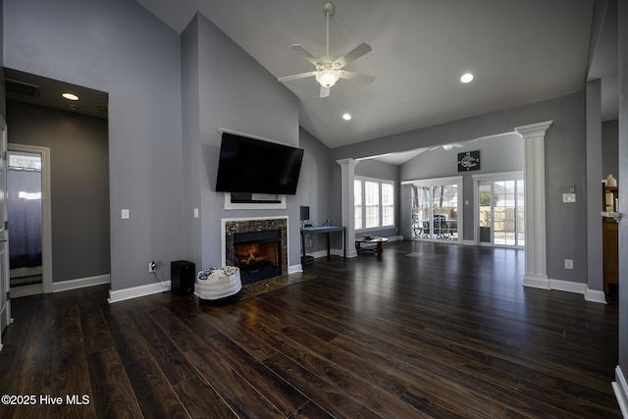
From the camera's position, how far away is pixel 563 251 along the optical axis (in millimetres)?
3465

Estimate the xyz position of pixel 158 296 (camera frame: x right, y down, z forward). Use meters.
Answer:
(-2.07, 1.16, 3.45)

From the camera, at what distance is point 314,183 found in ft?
19.9

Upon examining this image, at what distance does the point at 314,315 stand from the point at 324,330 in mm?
352

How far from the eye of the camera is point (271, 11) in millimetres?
3297

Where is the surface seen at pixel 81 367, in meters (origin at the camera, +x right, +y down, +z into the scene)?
(-1.71, 1.16, 1.91)

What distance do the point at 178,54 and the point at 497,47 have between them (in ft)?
14.0

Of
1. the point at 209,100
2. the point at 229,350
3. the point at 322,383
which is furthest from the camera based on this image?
the point at 209,100

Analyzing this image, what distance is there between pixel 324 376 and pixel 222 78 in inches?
151

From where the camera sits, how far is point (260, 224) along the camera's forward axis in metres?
4.08

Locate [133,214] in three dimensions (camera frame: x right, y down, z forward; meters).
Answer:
(-2.37, 0.06, 3.42)

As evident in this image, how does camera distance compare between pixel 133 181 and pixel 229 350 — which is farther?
pixel 133 181

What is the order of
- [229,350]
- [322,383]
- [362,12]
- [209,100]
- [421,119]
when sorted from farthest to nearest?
[421,119] > [209,100] > [362,12] > [229,350] > [322,383]

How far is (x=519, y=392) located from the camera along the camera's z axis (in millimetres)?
1601

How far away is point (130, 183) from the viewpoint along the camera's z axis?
11.1 feet

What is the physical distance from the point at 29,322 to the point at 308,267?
368 centimetres

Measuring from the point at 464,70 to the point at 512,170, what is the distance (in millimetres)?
4904

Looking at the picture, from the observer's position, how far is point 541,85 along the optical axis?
11.1 ft

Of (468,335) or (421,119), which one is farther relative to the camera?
(421,119)

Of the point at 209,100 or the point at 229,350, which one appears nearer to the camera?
the point at 229,350

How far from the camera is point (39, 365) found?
193 cm

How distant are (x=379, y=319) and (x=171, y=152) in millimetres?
3495

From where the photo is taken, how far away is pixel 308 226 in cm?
573
